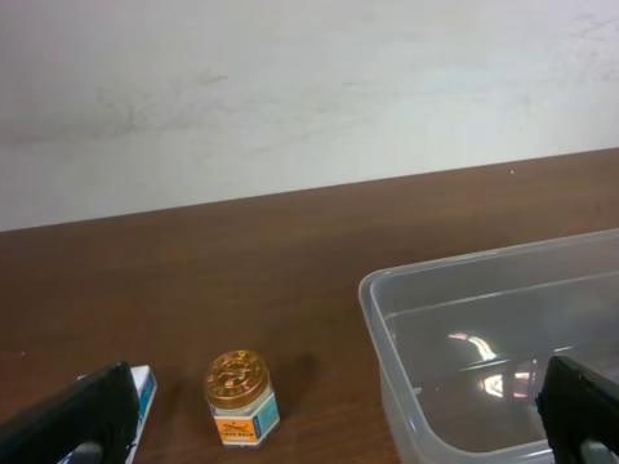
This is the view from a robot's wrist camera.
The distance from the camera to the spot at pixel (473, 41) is 560 mm.
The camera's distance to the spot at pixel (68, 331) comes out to 399 mm.
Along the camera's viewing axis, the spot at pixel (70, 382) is 343 mm out.
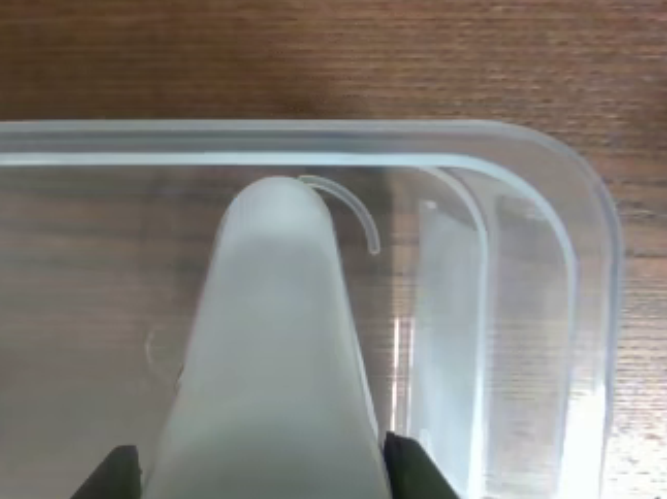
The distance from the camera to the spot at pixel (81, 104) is 180 mm.
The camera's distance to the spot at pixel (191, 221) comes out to 190 mm.
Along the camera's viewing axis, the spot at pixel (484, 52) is 188 mm out.
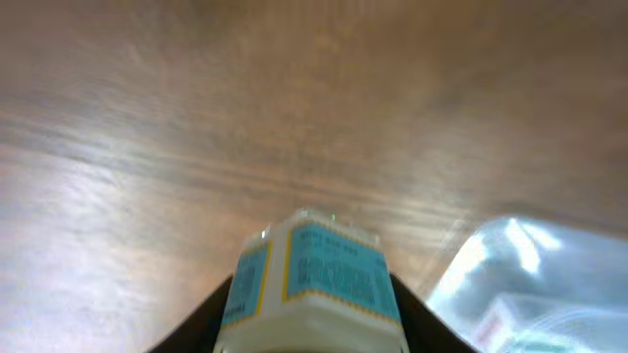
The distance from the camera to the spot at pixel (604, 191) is 172 mm.
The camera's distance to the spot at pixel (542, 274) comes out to 204 mm.
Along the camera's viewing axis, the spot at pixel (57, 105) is 153 mm out.
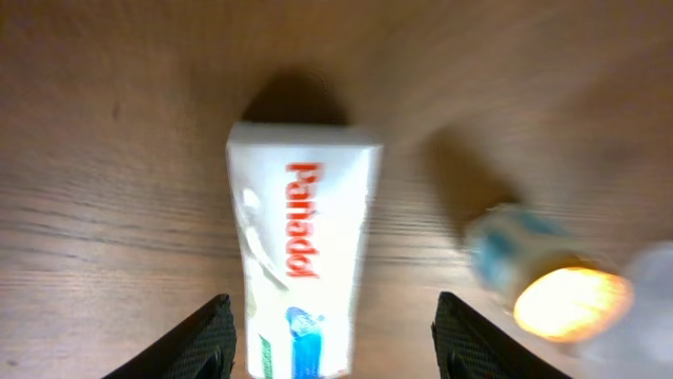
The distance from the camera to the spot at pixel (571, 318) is 144 mm.
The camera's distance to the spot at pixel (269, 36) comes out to 126 mm.
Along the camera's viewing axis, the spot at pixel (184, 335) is 70 mm out.
